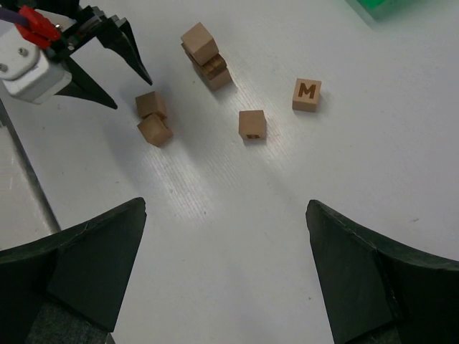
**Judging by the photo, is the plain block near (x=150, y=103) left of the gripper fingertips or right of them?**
left

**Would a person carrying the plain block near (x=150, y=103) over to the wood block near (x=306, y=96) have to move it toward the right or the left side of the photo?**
right

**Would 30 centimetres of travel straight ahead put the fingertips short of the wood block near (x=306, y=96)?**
no

